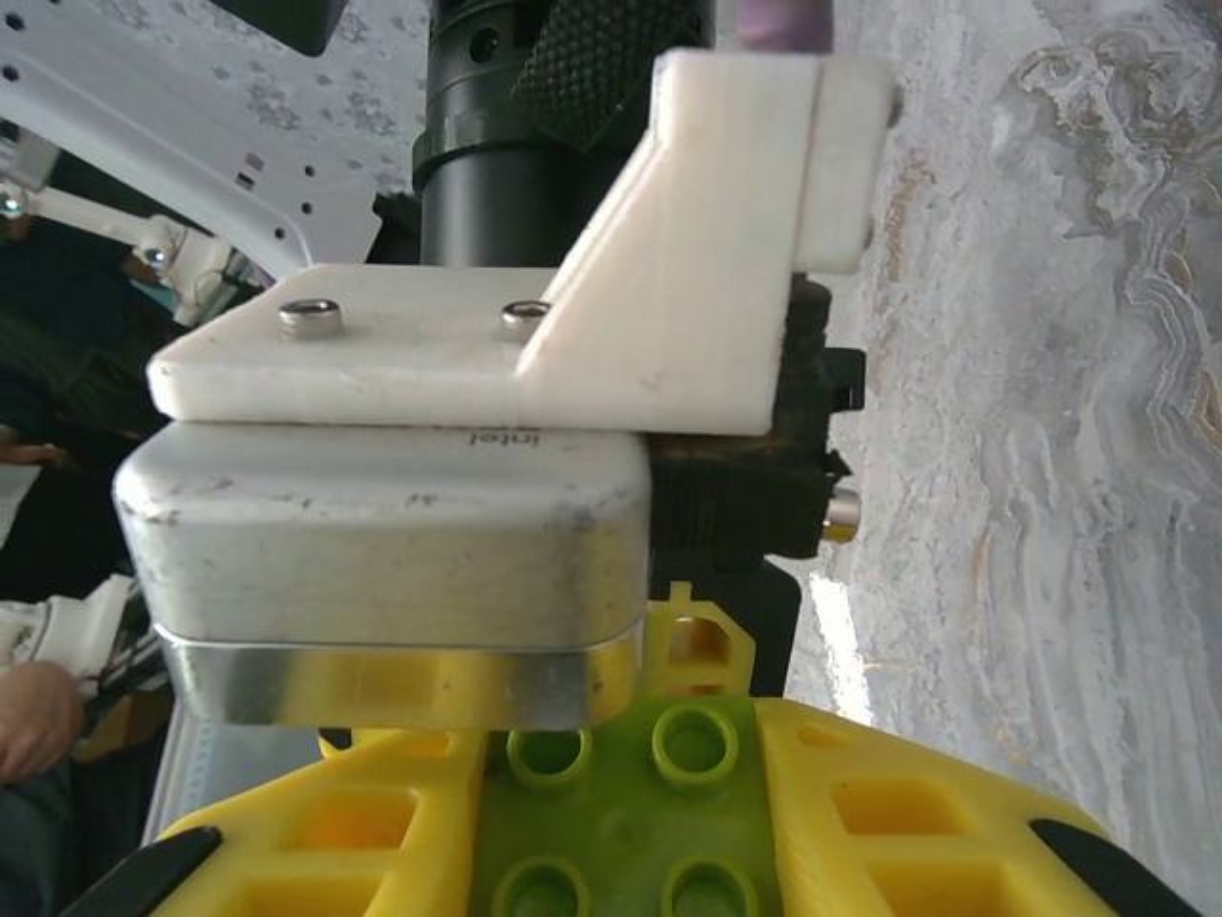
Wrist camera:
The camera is 0.264 m above the tabletop.
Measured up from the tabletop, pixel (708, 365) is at 0.224 m.
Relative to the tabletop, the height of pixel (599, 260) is 0.234 m.
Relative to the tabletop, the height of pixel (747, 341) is 0.223 m.
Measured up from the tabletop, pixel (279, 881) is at 0.234 m.
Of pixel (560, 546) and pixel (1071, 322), pixel (1071, 322) is lower.
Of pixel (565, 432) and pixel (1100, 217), pixel (565, 432) is higher.
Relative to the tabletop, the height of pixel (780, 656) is 0.150 m.
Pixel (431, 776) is 0.220 m above the tabletop.
